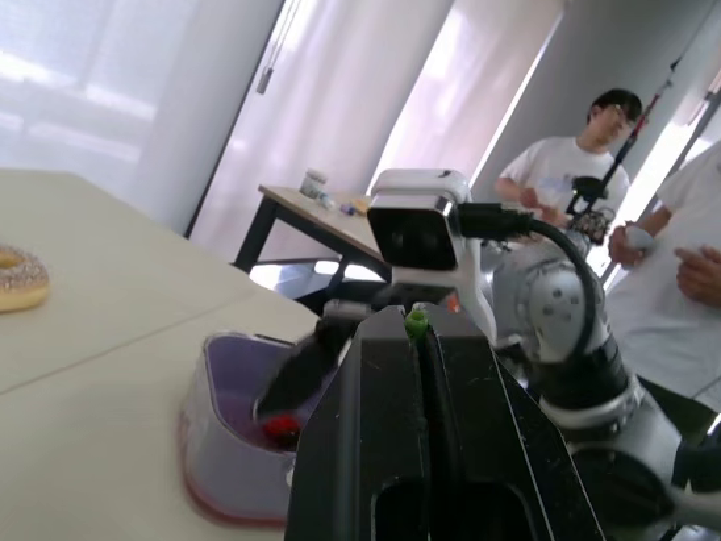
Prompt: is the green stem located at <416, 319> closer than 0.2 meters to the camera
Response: Yes.

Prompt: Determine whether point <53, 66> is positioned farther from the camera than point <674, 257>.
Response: No.

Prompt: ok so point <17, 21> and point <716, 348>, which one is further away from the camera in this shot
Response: point <716, 348>

